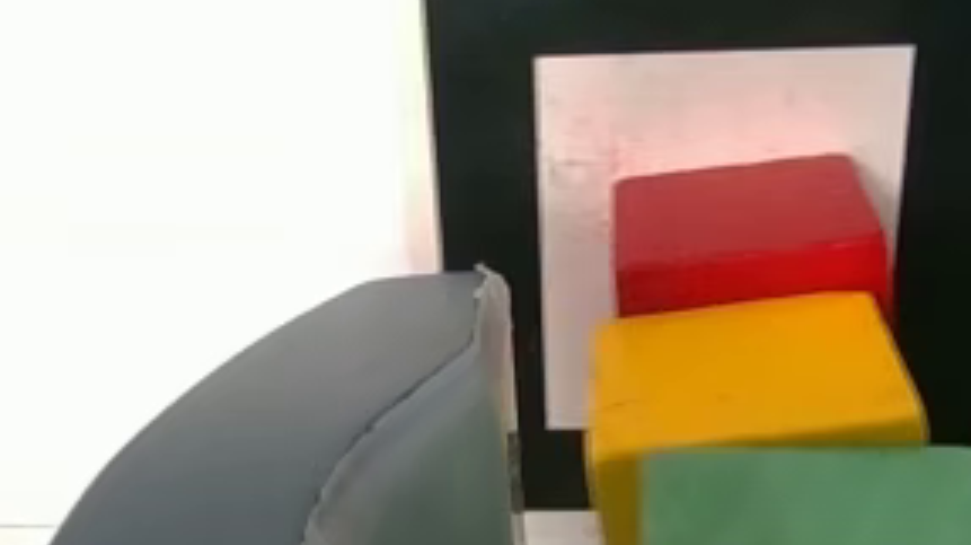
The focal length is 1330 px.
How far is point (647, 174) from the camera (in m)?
0.224
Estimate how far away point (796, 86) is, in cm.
21.6
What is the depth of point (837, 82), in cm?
21.5
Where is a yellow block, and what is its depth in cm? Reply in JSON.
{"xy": [806, 370], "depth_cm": 17.4}
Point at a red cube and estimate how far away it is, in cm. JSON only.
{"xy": [729, 235], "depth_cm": 19.7}
